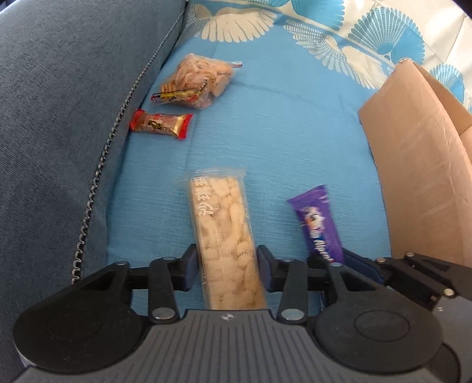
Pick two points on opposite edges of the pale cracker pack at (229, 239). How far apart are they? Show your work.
Physical size ≈ 3.8 cm
Opposite edges: (196, 245), (252, 236)
Size in pixels = √((252 − 196)² + (245 − 236)²) = 57 px
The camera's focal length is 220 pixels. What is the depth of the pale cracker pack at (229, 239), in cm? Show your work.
Depth = focal length × physical size / size in pixels = 220 × 3.8 / 57 = 14.7 cm
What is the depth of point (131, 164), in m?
0.20
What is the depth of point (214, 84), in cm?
21.8
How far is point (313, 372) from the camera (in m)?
0.04
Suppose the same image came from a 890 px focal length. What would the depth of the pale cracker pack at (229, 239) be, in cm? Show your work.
Depth = focal length × physical size / size in pixels = 890 × 3.8 / 57 = 59.3 cm
